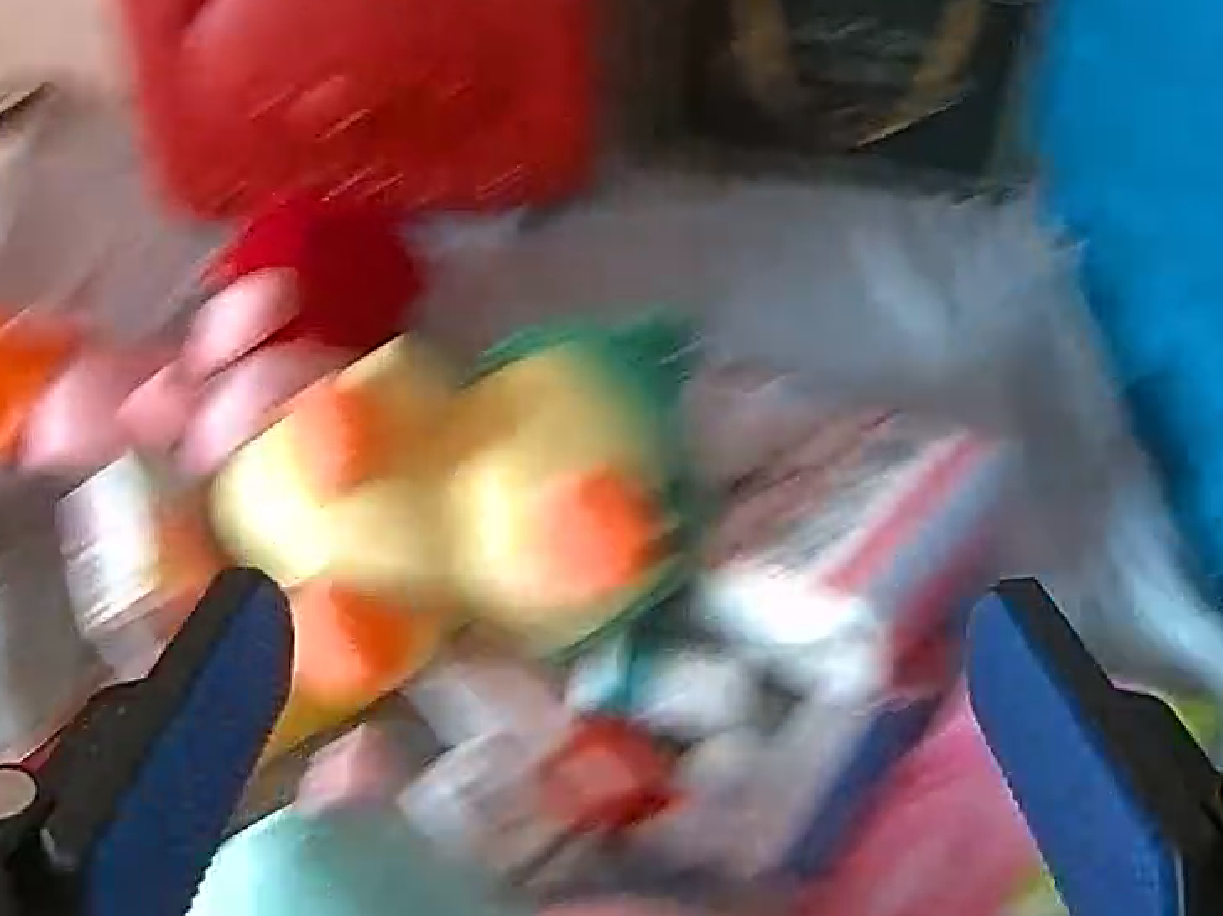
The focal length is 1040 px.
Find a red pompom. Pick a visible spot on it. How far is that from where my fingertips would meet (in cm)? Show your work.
Where the fingertips would meet: pixel (618, 583), depth ≈ 13.1 cm
Red pompom: pixel (324, 264), depth ≈ 48.1 cm
Forward = object depth - fingertip depth = 48.1 - 13.1 = 35.0 cm
Right of the fingertips ≈ -14.1 cm
Down from the fingertips ≈ -5.9 cm
Distance = sqrt(forward^2 + right^2 + down^2) = sqrt(35.0^2 + (-14.1)^2 + (-5.9)^2) = 38.2 cm
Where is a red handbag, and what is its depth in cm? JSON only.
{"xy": [358, 12], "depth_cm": 53.4}
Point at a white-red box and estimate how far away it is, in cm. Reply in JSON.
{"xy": [844, 552], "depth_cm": 38.2}
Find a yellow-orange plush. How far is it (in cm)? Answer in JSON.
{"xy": [458, 485], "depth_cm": 36.7}
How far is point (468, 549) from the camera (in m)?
0.367
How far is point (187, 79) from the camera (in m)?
0.554
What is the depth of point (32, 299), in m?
0.581
